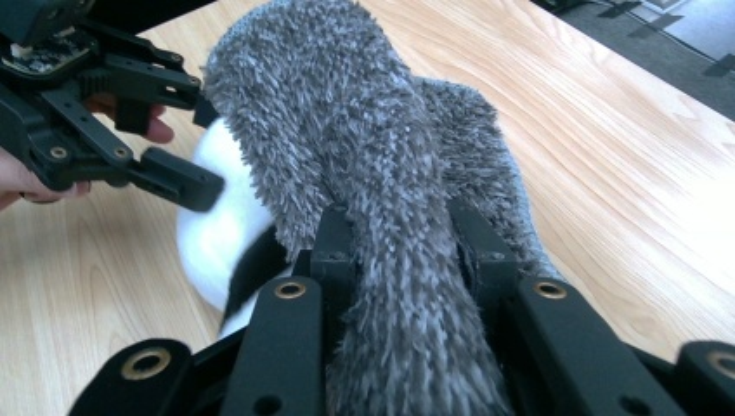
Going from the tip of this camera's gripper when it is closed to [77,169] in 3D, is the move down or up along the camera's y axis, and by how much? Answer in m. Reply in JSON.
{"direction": "up", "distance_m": 0.023}

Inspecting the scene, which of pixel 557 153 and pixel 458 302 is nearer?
pixel 458 302

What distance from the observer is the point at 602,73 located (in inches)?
13.19

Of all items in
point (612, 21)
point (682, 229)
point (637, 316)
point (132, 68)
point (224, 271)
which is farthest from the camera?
point (612, 21)

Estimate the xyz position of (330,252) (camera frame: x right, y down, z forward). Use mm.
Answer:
(-8, 9, 79)

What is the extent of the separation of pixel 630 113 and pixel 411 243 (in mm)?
324

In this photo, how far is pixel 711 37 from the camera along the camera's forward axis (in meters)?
1.265

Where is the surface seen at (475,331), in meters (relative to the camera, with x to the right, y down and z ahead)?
(0.020, 0.023, 0.069)

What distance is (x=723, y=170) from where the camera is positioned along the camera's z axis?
0.907 ft

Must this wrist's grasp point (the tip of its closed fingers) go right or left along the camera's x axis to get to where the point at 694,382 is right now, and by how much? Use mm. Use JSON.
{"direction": "right", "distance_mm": 39}

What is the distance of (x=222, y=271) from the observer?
0.187 metres

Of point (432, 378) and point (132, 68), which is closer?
point (432, 378)

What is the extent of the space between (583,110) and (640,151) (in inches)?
2.17

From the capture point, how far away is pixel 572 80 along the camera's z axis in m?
0.333

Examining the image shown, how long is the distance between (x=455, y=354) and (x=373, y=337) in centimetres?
1.5

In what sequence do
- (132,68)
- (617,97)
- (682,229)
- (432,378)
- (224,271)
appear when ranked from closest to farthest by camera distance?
(432,378), (224,271), (132,68), (682,229), (617,97)

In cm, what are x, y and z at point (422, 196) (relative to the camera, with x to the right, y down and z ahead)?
(1.2, -0.2, 8.5)

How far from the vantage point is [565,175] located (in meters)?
0.284

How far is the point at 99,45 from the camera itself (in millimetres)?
212

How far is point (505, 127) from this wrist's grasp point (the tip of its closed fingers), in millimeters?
237

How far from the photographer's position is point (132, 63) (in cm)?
21.1

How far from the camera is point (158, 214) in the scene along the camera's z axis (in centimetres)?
29.6

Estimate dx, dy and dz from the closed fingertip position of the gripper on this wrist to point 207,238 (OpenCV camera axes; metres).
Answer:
(-0.090, 0.009, 0.079)

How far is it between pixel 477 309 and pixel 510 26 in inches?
15.05

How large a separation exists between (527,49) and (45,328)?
451 mm

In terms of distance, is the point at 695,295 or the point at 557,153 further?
the point at 557,153

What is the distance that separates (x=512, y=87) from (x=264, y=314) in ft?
1.091
